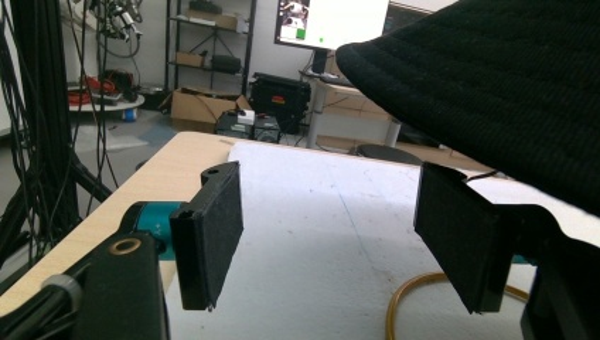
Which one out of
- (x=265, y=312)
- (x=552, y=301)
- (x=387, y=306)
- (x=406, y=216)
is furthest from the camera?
(x=406, y=216)

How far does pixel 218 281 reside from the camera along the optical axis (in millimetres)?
80

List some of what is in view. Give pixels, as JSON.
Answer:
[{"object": "brim", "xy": [495, 91]}]

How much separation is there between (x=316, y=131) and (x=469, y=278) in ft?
6.41

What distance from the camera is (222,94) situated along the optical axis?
2841mm

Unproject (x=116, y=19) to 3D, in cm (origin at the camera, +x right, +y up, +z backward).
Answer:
(-146.6, 120.7, -243.5)

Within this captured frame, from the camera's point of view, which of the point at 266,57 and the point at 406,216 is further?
the point at 266,57

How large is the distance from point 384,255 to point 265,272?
10.4 centimetres

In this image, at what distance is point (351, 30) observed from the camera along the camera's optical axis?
174.1cm

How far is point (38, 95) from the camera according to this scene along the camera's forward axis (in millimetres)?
903

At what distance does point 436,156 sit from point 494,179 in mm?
2701

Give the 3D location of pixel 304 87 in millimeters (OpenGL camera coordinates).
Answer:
(41, 729, -2702)

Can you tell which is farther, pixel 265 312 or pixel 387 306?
pixel 387 306

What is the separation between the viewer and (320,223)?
0.29 meters

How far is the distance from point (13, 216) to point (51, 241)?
13.6cm

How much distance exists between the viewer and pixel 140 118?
2756mm

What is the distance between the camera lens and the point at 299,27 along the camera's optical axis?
1.68 meters

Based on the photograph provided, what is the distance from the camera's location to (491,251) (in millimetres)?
69
